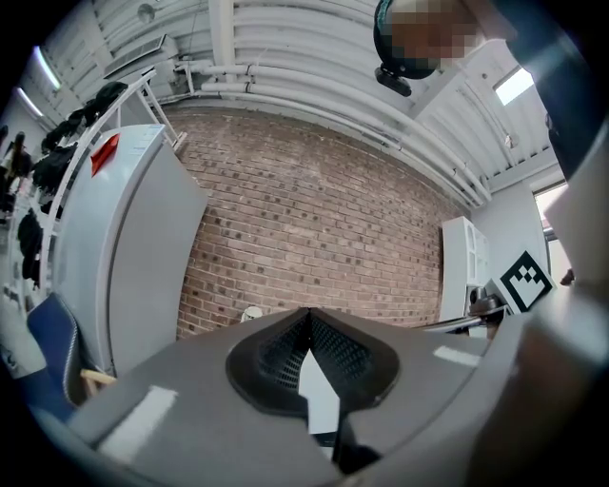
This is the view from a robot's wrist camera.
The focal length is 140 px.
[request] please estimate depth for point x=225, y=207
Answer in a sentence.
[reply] From the viewpoint of this photo, point x=225, y=207 is 82.7 cm away.
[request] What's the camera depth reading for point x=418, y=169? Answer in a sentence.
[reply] The distance from the camera to point x=418, y=169 is 132.9 cm.
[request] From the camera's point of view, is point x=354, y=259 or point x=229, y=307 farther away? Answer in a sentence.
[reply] Between point x=229, y=307 and point x=354, y=259, the object deeper in the scene is point x=354, y=259.
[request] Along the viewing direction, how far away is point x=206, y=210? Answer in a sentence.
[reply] The z-distance from the camera to point x=206, y=210 is 79.9 cm.
